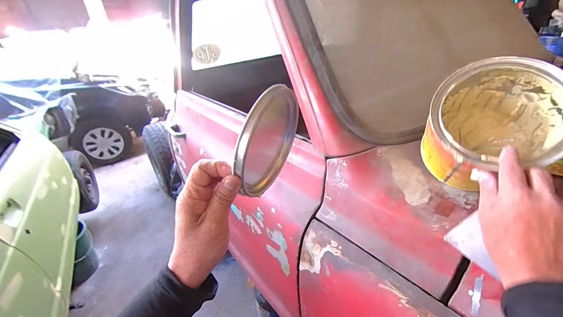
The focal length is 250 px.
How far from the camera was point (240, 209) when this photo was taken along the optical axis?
2.607ft

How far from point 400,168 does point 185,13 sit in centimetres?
120.4

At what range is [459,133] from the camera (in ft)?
1.574

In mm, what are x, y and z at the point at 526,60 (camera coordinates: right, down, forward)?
(322, -128, 329)

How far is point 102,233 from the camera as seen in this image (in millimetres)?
2153

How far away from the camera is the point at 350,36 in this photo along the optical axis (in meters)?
0.635

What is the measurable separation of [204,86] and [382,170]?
3.697 ft

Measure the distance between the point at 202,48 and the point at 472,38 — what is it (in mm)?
1234

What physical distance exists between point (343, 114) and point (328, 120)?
37 millimetres

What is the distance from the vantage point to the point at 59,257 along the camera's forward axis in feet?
3.592

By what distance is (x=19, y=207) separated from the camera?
3.217ft

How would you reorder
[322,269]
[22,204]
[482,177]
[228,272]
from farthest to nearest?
[228,272]
[22,204]
[322,269]
[482,177]

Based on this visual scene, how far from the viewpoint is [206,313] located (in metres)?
1.547

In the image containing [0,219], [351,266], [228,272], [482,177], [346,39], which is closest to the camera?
[482,177]

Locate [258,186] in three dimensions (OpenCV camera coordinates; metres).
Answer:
(-0.033, 0.041, 0.357)

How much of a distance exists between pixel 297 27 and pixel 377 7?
0.255 metres

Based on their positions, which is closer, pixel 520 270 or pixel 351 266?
pixel 520 270

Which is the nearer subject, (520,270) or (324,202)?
(520,270)

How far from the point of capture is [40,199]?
1.161 metres

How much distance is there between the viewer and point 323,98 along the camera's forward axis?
1.873ft

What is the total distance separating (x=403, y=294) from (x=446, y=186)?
0.208 m

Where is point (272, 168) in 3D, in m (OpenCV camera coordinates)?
(-0.015, 0.015, 0.392)
